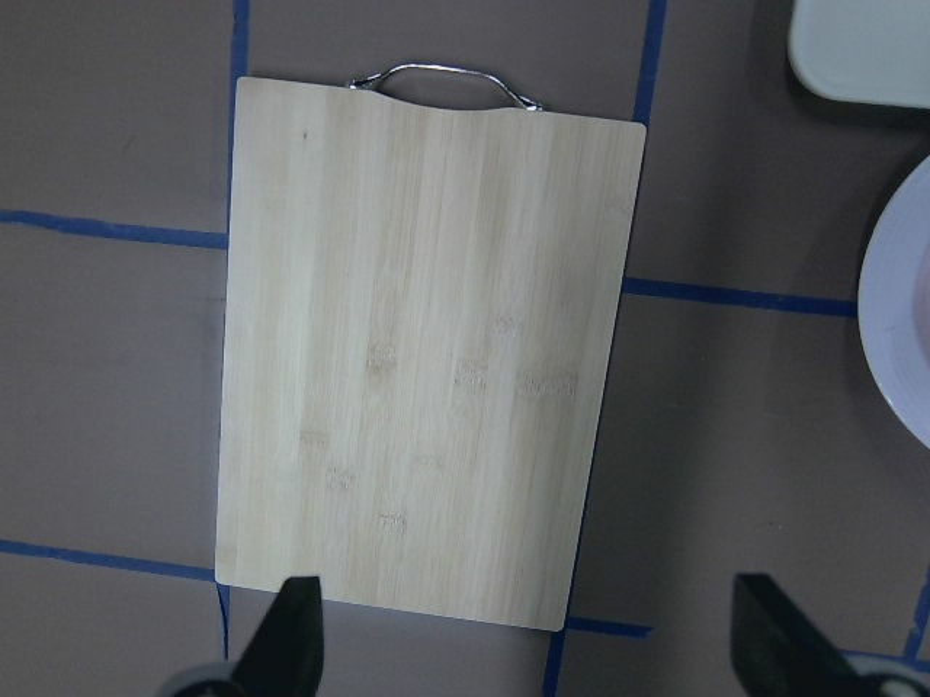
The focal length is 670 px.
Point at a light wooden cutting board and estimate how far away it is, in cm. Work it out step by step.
Position in the image: (422, 349)
Opposite edges: (373, 606), (447, 67)
Apparent span = sqrt((447 - 373)^2 + (606 - 67)^2) = 544 px
Real span ≈ 35.2 cm
Depth = focal length * real span / apparent span = 670 * 35.2 / 544 = 43.4 cm
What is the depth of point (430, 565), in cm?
45.5
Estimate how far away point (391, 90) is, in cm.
40.0
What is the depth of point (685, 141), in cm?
39.7
